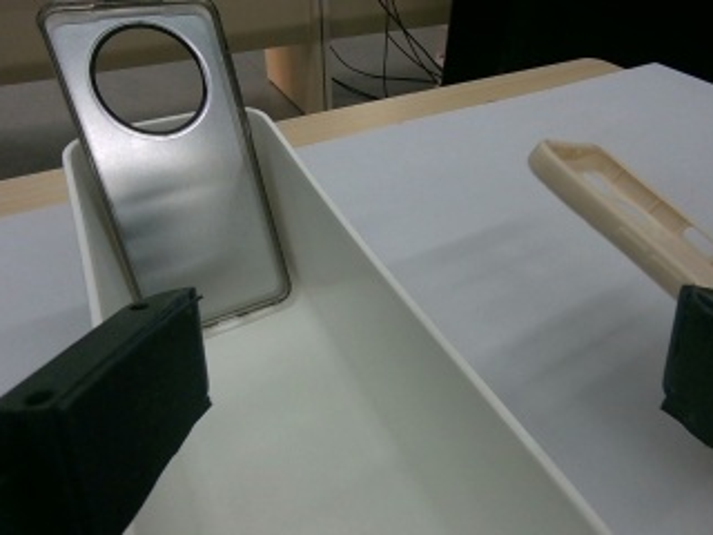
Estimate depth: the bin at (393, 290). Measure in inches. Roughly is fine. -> 7 inches
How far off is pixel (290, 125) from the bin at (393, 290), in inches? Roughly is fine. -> 15 inches
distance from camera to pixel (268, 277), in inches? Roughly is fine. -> 11 inches
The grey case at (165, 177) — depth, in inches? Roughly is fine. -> 10 inches
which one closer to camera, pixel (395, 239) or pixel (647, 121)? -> Pixel (395, 239)
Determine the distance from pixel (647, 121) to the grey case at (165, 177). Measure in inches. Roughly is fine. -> 18 inches
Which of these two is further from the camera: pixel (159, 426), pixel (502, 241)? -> Pixel (502, 241)
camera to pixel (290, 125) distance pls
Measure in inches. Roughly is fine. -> 20 inches
